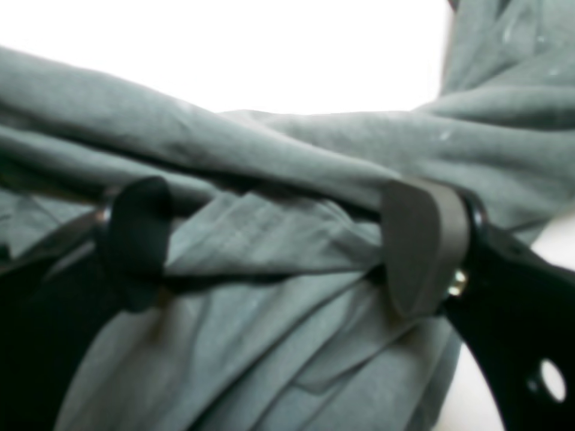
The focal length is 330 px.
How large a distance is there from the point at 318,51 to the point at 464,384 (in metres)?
0.16

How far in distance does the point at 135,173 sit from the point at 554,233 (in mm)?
179

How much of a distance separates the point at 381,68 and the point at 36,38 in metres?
0.17

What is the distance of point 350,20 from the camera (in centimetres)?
16.1

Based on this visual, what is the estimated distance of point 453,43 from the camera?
0.506ft

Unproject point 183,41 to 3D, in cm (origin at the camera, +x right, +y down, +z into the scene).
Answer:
(-5.2, -8.7, 16.1)

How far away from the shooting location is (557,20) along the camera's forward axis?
0.15 m

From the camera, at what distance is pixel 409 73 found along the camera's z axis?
0.16m

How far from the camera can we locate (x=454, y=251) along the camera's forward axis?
70 millimetres

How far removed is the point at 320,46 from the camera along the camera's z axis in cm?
15.9

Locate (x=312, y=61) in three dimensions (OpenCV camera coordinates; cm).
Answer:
(1.2, -7.5, 15.9)

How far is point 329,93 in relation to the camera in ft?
0.52

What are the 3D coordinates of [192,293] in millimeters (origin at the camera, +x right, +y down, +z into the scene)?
(-34, 28, 115)

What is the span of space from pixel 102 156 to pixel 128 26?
9.6 centimetres

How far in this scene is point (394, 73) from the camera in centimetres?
15.8

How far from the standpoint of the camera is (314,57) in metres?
0.16

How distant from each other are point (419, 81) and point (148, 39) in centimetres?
13.5
